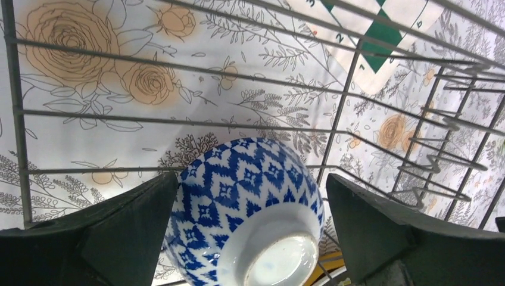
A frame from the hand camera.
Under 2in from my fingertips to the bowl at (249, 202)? Yes.
